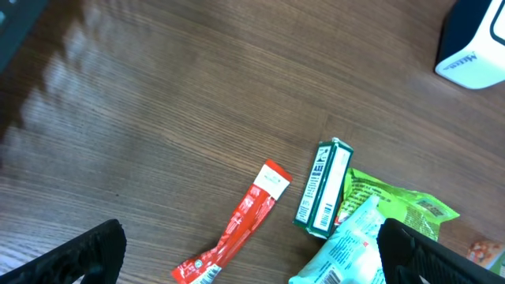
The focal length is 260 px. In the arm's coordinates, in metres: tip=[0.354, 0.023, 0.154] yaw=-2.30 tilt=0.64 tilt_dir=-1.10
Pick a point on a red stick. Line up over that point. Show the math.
Red stick: at (237, 233)
Spot straight below the gripper: (208, 198)
Error right in the picture ≈ 0.027 m
Error up in the picture ≈ -0.032 m
Picture right, in the arm's axes = (cos(yaw), sin(yaw)) = (cos(-2.30), sin(-2.30)) = (-0.666, -0.746)
Picture up, in the arm's axes = (-sin(yaw), cos(yaw)) = (0.746, -0.666)
Move = error right · picture right + error up · picture up = 0.027 · (-0.666, -0.746) + (-0.032) · (0.746, -0.666) = (-0.042, 0.001) m
New position = tip + move = (0.354, 0.023) + (-0.042, 0.001) = (0.312, 0.024) m
Distance to move = √((-0.042)² + 0.001²) = 0.042 m
Lined up before the move (within 0.02 m)? 0.042 ≥ 0.02, so no
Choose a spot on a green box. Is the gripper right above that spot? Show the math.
Green box: at (323, 189)
Spot straight below the gripper: (208, 198)
Error right in the picture ≈ 0.110 m
Error up in the picture ≈ 0.009 m
Picture right, in the arm's axes = (cos(yaw), sin(yaw)) = (cos(-2.30), sin(-2.30)) = (-0.666, -0.746)
Picture up, in the arm's axes = (-sin(yaw), cos(yaw)) = (0.746, -0.666)
Move = error right · picture right + error up · picture up = 0.110 · (-0.666, -0.746) + 0.009 · (0.746, -0.666) = (-0.067, -0.088) m
New position = tip + move = (0.354, 0.023) + (-0.067, -0.088) = (0.287, -0.065) m
Distance to move = √((-0.067)² + (-0.088)²) = 0.111 m
Lined up (within 0.02 m)? 0.111 ≥ 0.02, so no
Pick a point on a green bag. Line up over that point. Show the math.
Green bag: at (394, 201)
Spot straight below the gripper: (208, 198)
Error right in the picture ≈ 0.195 m
Error up in the picture ≈ -0.005 m
Picture right, in the arm's axes = (cos(yaw), sin(yaw)) = (cos(-2.30), sin(-2.30)) = (-0.666, -0.746)
Picture up, in the arm's axes = (-sin(yaw), cos(yaw)) = (0.746, -0.666)
Move = error right · picture right + error up · picture up = 0.195 · (-0.666, -0.746) + (-0.005) · (0.746, -0.666) = (-0.134, -0.142) m
New position = tip + move = (0.354, 0.023) + (-0.134, -0.142) = (0.220, -0.119) m
Distance to move = √((-0.134)² + (-0.142)²) = 0.195 m
Lined up before the move (within 0.02 m)? 0.195 ≥ 0.02, so no
